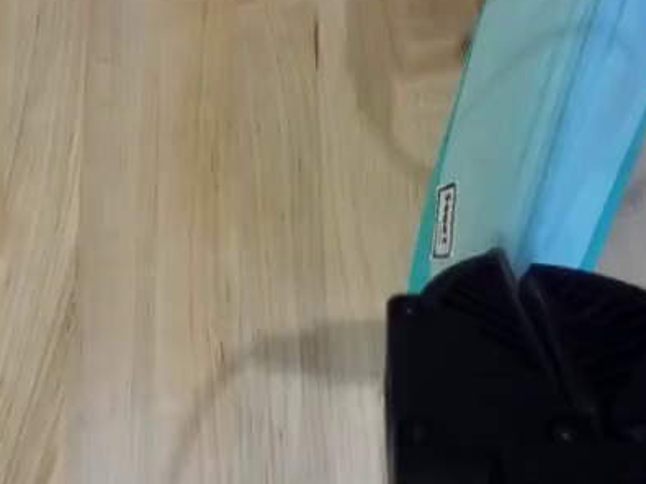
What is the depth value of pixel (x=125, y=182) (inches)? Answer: Roughly 13.5 in.
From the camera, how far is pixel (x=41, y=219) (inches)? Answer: Close to 13.8 in.
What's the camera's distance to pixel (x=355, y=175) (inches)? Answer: Close to 12.3 in.
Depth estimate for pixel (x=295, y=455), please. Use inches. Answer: 11.3 in, roughly.
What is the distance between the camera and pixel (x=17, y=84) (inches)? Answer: Estimated at 14.8 in.
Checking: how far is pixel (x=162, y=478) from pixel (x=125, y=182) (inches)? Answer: It comes to 6.2 in.
